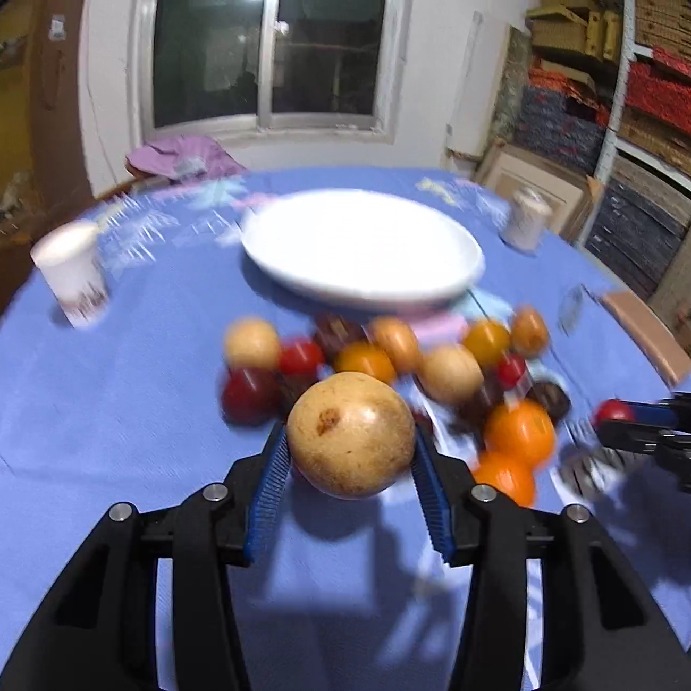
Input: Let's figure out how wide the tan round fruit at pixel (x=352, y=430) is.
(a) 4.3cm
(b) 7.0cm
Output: a
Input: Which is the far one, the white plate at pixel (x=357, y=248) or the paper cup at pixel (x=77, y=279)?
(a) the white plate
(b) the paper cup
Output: a
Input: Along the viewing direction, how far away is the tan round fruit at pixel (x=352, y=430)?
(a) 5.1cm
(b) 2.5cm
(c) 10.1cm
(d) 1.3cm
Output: c
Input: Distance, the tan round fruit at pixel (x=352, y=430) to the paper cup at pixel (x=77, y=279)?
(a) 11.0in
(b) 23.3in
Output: a
